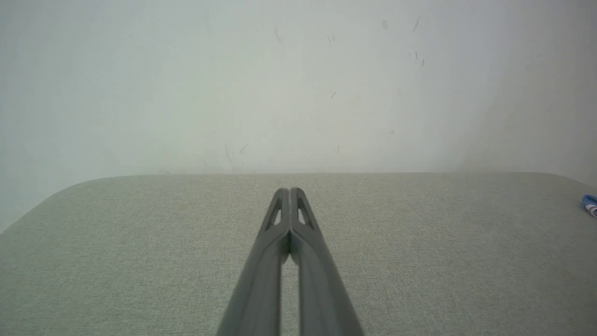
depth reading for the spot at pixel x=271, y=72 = 461 mm
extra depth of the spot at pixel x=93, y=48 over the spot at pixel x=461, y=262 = 172 mm
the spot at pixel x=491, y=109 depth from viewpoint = 532 mm
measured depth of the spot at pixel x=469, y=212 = 326 mm
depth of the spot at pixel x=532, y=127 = 563 mm
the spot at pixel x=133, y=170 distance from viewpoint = 552 mm
